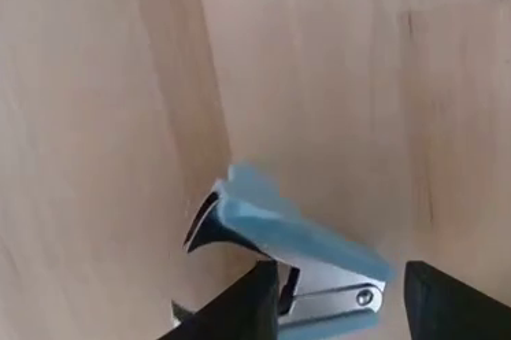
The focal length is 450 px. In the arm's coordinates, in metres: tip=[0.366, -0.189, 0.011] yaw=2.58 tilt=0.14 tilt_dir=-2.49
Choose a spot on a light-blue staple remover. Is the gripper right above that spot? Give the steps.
Light-blue staple remover: at (339, 276)
Going straight down, the gripper lands at: (341, 272)
Offset right in the picture: about -0.001 m
Offset up in the picture: about -0.001 m
Picture right, in the arm's axes = (cos(yaw), sin(yaw)) = (cos(2.58), sin(2.58)) = (-0.846, 0.533)
Picture up, in the arm's axes = (-sin(yaw), cos(yaw)) = (-0.533, -0.846)
Move = offset right * picture right + offset up * picture up = -0.001 * (-0.846, 0.533) + (-0.001) * (-0.533, -0.846) = (0.001, 0.000) m
Goal = tip + move = (0.366, -0.189) + (0.001, 0.000) = (0.367, -0.189) m
Length of the move = sqrt(0.001^2 + 0.000^2) = 0.001 m
Lined up (within 0.02 m)? 0.001 < 0.02, so yes
